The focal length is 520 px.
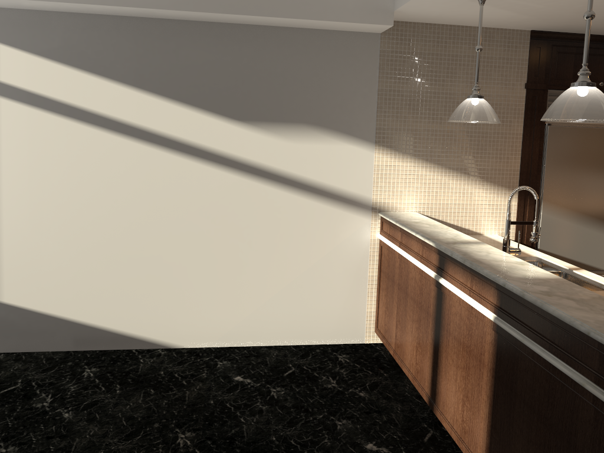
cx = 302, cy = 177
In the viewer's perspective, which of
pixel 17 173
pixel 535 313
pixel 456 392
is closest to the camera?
pixel 535 313

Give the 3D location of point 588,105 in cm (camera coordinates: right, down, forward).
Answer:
(119, -30, 216)

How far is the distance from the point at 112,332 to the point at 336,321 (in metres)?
1.73

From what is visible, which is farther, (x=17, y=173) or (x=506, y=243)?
(x=17, y=173)

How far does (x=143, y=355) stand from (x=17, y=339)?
0.93m

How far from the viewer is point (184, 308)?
4015 millimetres

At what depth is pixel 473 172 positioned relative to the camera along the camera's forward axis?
4.26 meters

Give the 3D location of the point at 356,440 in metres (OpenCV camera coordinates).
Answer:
(0.31, 1.48, 2.93)

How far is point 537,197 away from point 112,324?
3127mm

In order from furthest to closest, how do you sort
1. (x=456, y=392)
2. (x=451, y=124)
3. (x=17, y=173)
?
(x=451, y=124), (x=17, y=173), (x=456, y=392)

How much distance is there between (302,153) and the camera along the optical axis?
403cm

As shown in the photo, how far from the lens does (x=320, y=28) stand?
3918mm

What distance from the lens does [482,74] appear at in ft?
13.7

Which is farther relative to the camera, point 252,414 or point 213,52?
point 213,52

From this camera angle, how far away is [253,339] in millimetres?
4124

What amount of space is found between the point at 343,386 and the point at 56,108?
111 inches

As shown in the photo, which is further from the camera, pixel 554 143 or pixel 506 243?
pixel 554 143

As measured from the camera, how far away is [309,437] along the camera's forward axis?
2939 mm

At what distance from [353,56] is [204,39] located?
1.13 metres

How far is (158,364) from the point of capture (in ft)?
12.3

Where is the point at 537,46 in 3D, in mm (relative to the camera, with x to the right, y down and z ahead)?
(1907, -1058, 4224)

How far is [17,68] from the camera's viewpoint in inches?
145

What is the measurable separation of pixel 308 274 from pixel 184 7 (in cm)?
219
